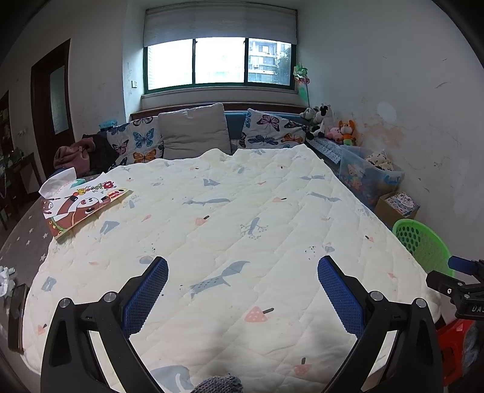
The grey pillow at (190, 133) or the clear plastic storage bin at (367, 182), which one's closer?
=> clear plastic storage bin
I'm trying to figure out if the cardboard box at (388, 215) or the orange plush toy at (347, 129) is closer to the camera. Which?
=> cardboard box
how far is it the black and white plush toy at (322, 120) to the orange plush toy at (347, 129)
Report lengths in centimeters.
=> 29.0
